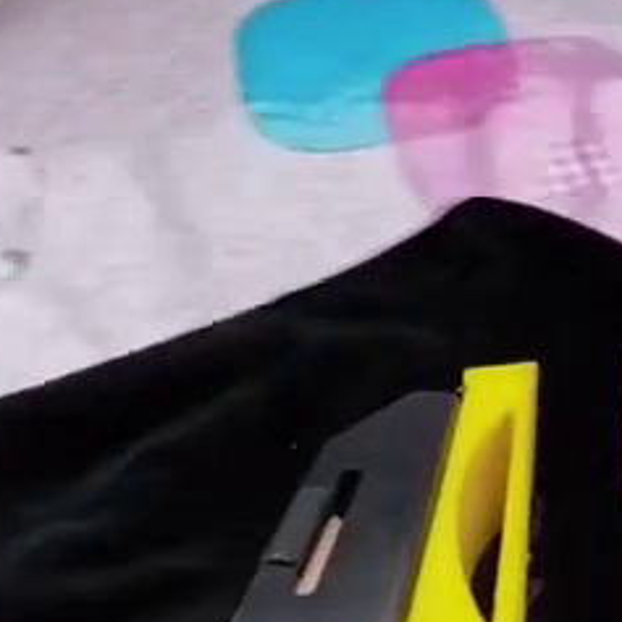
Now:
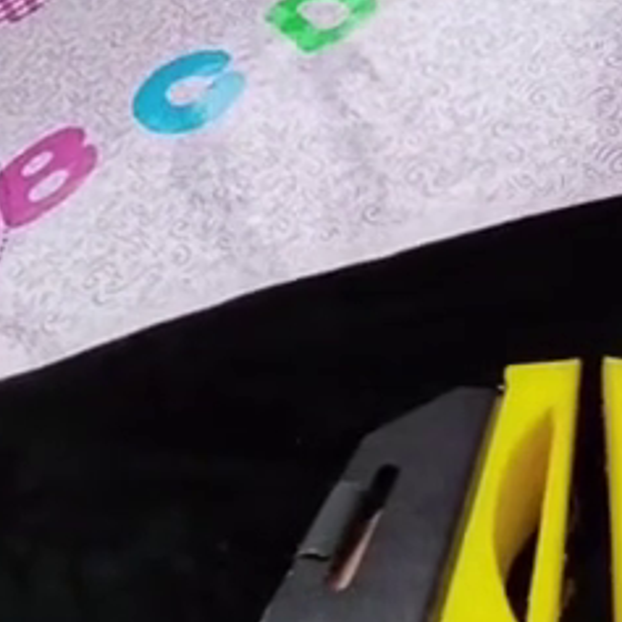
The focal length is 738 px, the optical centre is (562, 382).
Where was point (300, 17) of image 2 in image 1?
out of view
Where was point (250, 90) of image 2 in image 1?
out of view
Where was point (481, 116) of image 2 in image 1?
out of view
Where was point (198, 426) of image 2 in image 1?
out of view
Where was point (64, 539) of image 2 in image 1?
out of view
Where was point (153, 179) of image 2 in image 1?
out of view
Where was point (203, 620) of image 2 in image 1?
out of view
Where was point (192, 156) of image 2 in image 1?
out of view
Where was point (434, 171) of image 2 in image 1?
out of view
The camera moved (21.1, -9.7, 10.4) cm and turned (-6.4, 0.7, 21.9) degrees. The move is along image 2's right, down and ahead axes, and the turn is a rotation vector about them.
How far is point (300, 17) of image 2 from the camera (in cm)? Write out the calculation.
Match in image 1: out of view, so can't triangulate
Depth: about 25.9 cm
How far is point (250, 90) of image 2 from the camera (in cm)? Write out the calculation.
Match in image 1: out of view, so can't triangulate
Depth: about 24.3 cm
